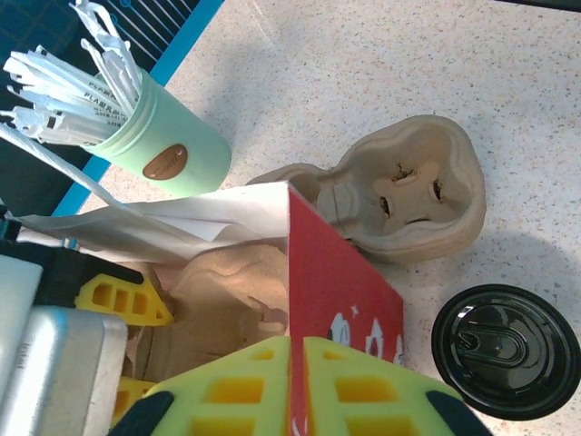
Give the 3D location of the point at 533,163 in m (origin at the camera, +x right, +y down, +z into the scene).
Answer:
(0.223, -0.053, 0.324)

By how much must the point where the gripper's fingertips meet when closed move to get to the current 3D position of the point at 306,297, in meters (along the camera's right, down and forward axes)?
(0.003, -0.011, 0.019)

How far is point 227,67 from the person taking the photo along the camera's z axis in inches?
21.43

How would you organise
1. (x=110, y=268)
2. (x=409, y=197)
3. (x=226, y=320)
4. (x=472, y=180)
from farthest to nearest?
(x=409, y=197) > (x=472, y=180) > (x=226, y=320) > (x=110, y=268)

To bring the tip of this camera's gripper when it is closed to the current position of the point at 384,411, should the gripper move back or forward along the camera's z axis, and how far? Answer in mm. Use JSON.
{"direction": "back", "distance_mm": 36}

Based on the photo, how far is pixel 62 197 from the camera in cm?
63.9

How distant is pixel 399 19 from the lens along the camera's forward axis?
1.433 feet

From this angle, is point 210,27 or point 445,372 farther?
point 210,27

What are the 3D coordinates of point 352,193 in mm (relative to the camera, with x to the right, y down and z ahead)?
(50, -24, 293)

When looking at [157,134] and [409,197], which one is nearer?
[409,197]

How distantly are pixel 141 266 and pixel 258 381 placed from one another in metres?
0.15

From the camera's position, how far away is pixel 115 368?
99 millimetres

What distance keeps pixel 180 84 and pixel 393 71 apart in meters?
0.35

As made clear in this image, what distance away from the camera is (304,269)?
11.3 centimetres

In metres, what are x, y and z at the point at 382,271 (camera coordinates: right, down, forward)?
(0.090, 0.049, 0.352)

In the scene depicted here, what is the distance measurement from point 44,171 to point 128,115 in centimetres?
35.2

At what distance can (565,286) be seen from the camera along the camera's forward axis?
0.29m

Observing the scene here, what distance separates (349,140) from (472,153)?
0.18 metres

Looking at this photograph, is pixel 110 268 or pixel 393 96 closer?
pixel 110 268

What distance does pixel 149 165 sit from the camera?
39.5 centimetres

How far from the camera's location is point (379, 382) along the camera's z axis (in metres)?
0.07

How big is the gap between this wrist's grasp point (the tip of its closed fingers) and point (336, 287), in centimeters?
5.0

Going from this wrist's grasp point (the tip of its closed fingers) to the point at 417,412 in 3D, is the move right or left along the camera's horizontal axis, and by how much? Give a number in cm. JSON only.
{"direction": "right", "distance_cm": 1.9}

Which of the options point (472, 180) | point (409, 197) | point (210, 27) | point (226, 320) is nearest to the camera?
point (226, 320)

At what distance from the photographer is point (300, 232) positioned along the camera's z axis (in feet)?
0.37

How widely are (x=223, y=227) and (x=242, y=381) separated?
87mm

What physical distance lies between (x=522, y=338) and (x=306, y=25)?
1.518 ft
